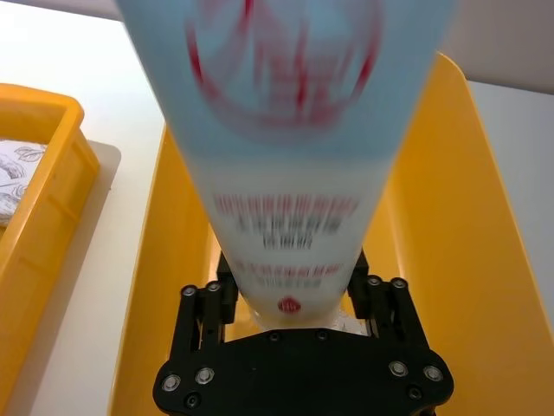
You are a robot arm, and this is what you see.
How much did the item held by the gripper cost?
The photo can't tell us that.
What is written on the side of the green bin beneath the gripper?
The bin is yellow-orange, not green, and no writing is visible on it.
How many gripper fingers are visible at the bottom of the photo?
Two
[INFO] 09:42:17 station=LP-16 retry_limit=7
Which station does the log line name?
LP-16
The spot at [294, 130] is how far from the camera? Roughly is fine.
7 centimetres
